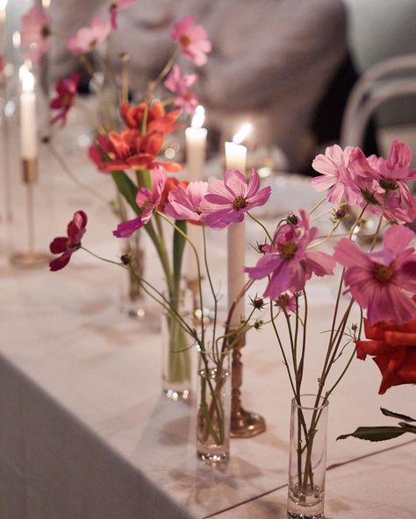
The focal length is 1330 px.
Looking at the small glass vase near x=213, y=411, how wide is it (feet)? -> Roughly 0.1 ft.
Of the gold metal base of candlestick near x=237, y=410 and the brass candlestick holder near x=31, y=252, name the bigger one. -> The brass candlestick holder.
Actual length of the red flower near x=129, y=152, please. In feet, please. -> Roughly 0.3 ft.
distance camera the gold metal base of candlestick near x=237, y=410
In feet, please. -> Roughly 4.7 ft.
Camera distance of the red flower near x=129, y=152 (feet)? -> Roughly 5.0 ft.
